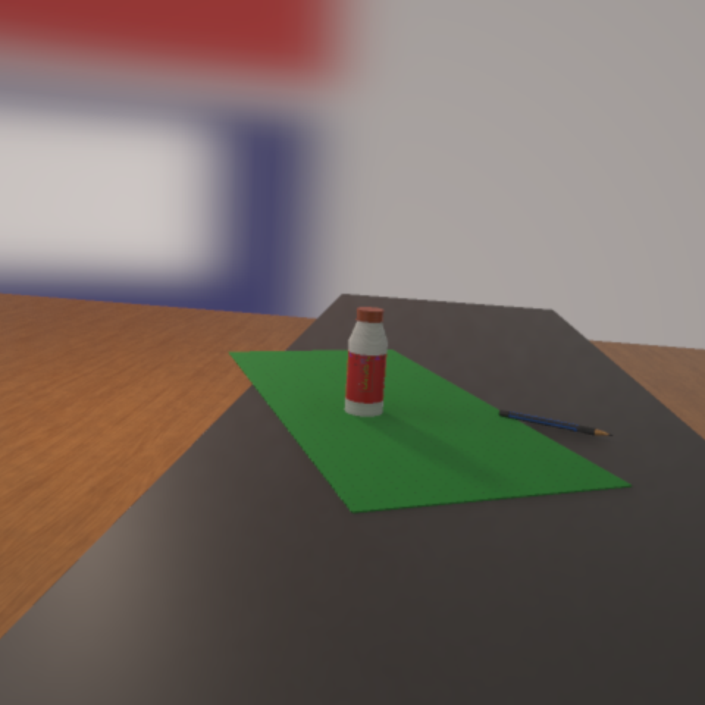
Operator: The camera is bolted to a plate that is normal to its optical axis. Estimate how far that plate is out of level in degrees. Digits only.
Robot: 78
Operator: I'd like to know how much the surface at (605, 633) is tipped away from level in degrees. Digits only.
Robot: 0
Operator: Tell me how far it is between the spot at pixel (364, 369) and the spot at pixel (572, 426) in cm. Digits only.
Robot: 24
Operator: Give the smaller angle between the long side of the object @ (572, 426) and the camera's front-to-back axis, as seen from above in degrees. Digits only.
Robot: 62
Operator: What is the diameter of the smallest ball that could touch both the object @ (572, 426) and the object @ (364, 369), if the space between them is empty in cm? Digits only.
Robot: 14
